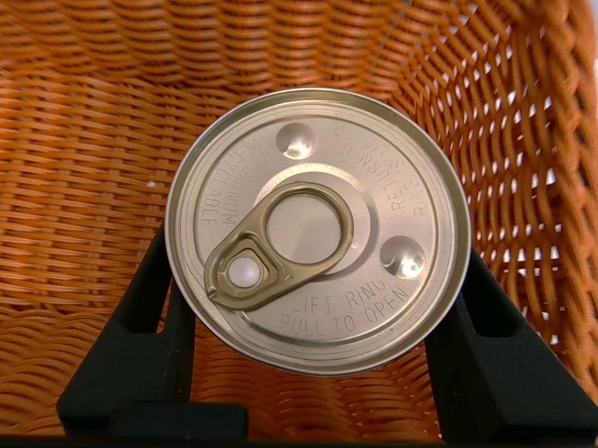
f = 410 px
Q: would the can at (x=317, y=231) be more than 0.1 m across
A: No.
